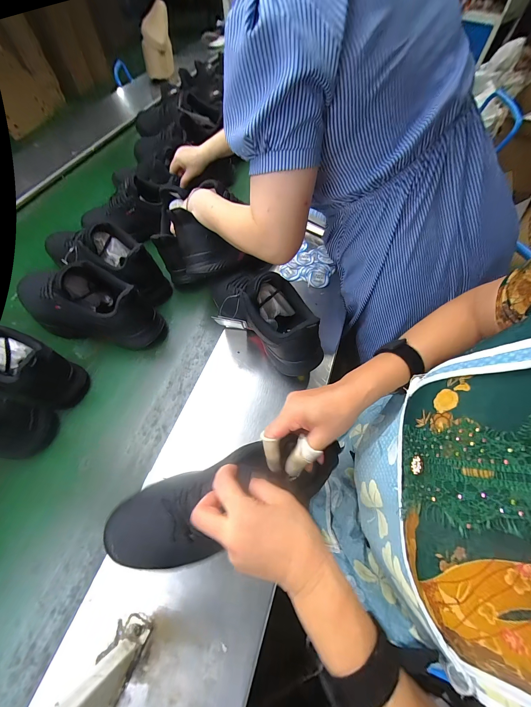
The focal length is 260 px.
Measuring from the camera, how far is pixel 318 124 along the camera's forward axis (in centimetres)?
31.0

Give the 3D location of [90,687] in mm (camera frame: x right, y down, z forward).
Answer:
(-163, 312, 246)

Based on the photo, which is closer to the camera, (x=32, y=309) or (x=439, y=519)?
(x=439, y=519)

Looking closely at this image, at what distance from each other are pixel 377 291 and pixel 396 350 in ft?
0.75

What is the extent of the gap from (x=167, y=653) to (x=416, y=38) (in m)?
0.78

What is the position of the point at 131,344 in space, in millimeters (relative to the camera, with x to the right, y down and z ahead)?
(-278, -18, 548)

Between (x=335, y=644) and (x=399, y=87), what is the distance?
55.4 centimetres

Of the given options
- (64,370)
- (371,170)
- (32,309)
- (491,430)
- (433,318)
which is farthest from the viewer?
(32,309)

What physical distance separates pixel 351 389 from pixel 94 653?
451 mm

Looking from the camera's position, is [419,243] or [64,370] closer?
[419,243]

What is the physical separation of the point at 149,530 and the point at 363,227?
53.2cm

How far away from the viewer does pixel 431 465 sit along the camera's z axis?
7.40 inches

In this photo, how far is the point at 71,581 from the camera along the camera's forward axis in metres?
0.38

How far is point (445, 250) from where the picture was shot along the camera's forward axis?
18.07 inches

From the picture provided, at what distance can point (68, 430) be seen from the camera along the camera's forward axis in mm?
489

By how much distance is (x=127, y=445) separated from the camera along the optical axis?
0.47 meters

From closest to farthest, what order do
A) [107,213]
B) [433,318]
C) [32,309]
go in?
[433,318], [32,309], [107,213]

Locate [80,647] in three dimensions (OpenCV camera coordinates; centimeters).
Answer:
(-22.9, 36.6, 32.8)

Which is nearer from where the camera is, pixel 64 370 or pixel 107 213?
pixel 64 370

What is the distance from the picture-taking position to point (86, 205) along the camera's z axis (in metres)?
0.91

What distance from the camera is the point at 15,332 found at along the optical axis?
46.2cm

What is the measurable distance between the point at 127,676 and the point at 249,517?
302mm

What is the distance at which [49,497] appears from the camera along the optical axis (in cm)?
42.6
